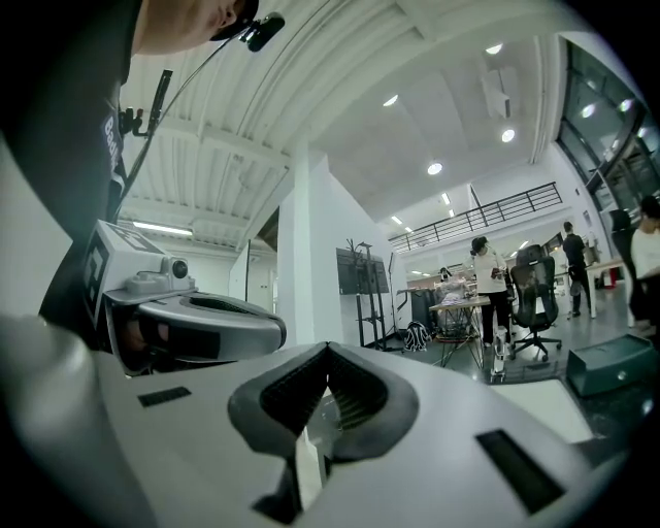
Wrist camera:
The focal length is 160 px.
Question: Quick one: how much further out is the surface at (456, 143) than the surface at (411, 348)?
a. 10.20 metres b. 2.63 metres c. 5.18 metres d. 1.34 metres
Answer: d

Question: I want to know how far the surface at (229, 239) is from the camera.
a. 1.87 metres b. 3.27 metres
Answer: b

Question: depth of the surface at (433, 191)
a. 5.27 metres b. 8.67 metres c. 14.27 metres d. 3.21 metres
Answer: a

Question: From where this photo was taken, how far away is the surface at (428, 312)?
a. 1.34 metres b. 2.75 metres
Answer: b

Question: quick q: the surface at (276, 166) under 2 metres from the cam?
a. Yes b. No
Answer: a

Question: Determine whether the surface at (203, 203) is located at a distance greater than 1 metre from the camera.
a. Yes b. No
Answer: a

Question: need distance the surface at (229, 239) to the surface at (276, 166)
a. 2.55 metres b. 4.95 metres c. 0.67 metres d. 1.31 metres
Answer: a

